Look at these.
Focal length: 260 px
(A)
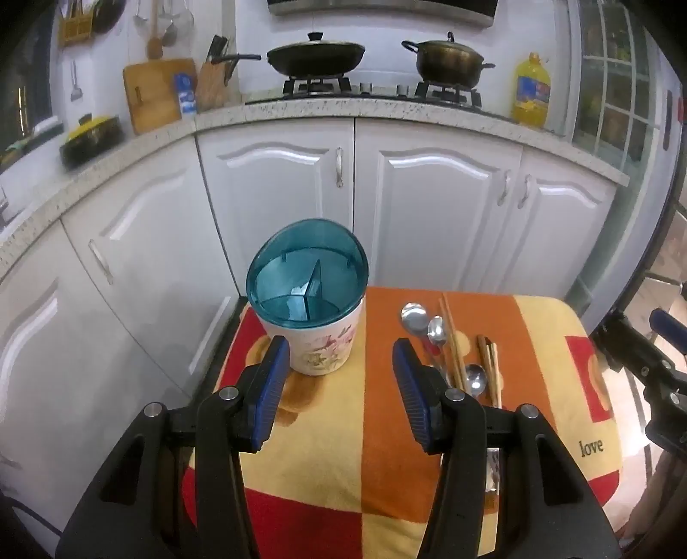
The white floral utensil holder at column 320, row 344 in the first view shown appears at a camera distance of 24.2 centimeters.
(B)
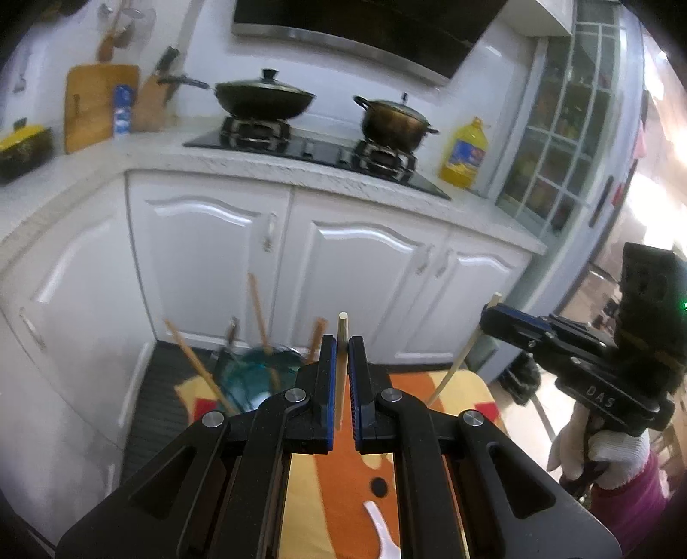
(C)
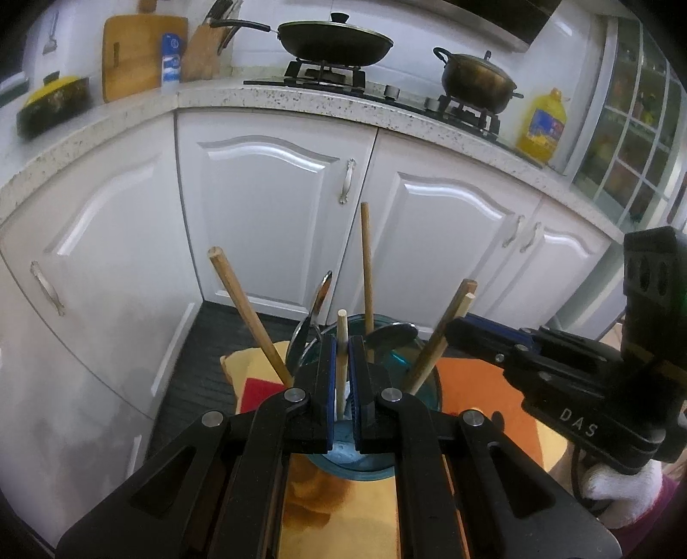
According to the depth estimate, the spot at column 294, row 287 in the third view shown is 78.9 centimeters from the camera.
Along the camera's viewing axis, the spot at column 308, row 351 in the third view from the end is 25.0 centimeters out.
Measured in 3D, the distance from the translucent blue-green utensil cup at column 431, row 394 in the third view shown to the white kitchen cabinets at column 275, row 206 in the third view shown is 53.4 centimeters.
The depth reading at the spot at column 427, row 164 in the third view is 49.4 centimeters.
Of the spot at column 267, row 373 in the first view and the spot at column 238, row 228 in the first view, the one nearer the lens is the spot at column 267, row 373 in the first view.
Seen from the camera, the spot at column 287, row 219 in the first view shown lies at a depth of 75.9 centimeters.
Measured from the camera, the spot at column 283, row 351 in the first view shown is 10.7 centimeters away.
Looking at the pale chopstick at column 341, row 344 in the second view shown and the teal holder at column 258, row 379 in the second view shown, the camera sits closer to the pale chopstick.
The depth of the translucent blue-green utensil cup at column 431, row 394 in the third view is 19.3 centimeters.
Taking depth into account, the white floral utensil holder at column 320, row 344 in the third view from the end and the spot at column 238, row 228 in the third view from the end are 68.1 centimeters apart.
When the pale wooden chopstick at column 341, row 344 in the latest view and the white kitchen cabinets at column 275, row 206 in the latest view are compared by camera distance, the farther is the white kitchen cabinets.
